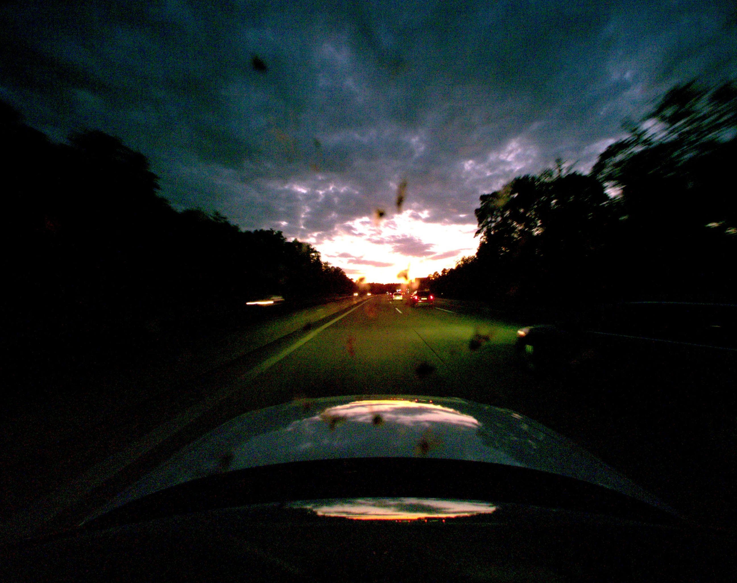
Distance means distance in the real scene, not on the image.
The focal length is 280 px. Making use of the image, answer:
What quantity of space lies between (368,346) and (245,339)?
3.31 m

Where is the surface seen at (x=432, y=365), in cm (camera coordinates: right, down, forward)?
(123, 155, 573)

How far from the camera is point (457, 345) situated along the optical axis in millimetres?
7866

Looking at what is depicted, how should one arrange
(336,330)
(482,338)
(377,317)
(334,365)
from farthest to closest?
(377,317) > (336,330) > (482,338) > (334,365)

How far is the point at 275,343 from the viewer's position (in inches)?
339

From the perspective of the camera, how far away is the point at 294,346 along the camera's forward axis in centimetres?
811

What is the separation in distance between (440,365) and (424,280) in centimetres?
4095

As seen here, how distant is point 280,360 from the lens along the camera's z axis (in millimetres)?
6412

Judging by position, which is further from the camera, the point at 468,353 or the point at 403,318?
the point at 403,318

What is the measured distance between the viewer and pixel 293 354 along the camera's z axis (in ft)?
23.0

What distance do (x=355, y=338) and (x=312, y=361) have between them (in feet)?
11.1

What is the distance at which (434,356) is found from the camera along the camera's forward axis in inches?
259

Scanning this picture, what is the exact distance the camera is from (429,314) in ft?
63.0

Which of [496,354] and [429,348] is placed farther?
[429,348]

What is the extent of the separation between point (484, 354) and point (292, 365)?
177 inches

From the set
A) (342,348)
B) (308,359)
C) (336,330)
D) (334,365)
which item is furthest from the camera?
(336,330)

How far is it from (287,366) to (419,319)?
35.4 ft

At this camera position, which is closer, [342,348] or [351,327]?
[342,348]

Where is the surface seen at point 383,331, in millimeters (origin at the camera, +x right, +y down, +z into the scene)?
(385, 1625, 11013)

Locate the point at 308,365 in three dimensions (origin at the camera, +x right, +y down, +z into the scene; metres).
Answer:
(-1.42, 1.60, 5.95)

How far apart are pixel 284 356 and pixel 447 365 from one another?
3.86m

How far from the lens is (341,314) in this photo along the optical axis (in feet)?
66.9

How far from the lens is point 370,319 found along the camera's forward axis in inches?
627
